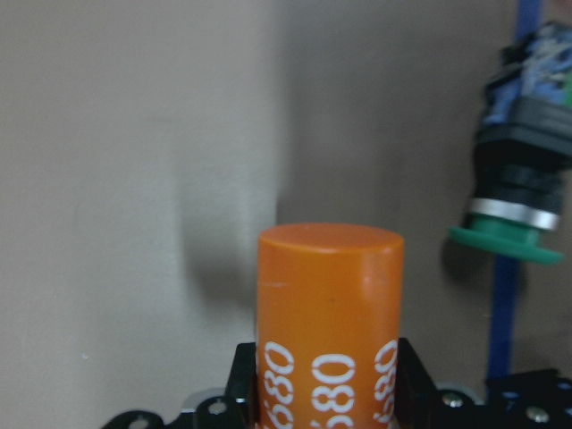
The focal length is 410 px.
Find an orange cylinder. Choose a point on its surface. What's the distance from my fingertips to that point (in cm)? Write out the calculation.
Where the fingertips would meet: at (320, 364), depth ≈ 16.0 cm
Orange cylinder: at (331, 276), depth ≈ 11.4 cm
Ahead = object depth − fingertip depth = 11.4 − 16.0 = -4.6 cm
Right of the fingertips ≈ -0.1 cm
Down from the fingertips ≈ -4.1 cm
Total distance = √(ahead² + right² + down²) = √((-4.6)² + (-0.1)² + (-4.1)²) = 6.2 cm
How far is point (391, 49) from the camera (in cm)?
16.4
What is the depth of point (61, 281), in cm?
17.6
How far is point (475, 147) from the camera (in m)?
0.163
